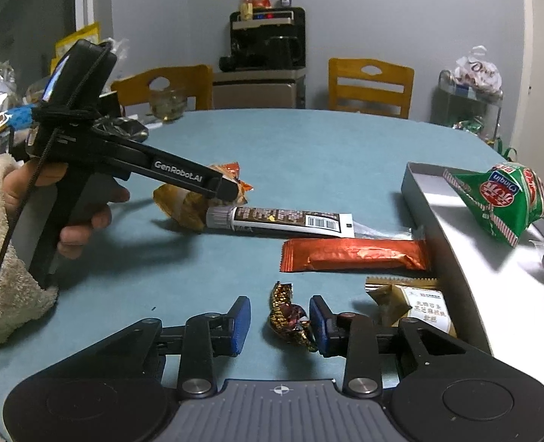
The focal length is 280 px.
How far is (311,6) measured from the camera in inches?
45.88

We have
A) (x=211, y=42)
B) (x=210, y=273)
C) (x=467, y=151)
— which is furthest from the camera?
(x=211, y=42)

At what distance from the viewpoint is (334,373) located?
14.0cm

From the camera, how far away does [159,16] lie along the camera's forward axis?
110.5 centimetres

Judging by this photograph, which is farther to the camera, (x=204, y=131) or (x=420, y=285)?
(x=204, y=131)

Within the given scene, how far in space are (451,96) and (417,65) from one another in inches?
9.84

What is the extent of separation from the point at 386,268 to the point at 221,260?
131 mm

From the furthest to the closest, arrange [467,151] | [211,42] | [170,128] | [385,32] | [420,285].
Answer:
1. [211,42]
2. [385,32]
3. [170,128]
4. [467,151]
5. [420,285]

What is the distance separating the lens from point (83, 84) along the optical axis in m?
0.131

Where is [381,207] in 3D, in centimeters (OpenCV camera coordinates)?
(11.7, -1.5, 28.5)

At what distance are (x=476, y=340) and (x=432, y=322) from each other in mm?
31

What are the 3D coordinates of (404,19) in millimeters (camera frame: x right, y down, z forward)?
(672, -1068, 1061)

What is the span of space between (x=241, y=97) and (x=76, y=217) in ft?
3.815

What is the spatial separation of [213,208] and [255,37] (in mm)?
1381

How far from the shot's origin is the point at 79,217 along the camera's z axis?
0.581ft

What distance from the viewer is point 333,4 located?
112.8cm

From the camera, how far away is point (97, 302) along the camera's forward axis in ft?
0.613

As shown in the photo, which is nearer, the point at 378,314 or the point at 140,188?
the point at 378,314

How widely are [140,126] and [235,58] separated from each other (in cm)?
96.1

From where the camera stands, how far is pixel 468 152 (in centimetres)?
45.4

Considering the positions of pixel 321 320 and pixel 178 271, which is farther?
pixel 178 271

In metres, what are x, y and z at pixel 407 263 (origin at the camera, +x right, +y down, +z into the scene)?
(0.100, 0.031, 0.189)

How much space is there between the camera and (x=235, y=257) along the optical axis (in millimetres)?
229
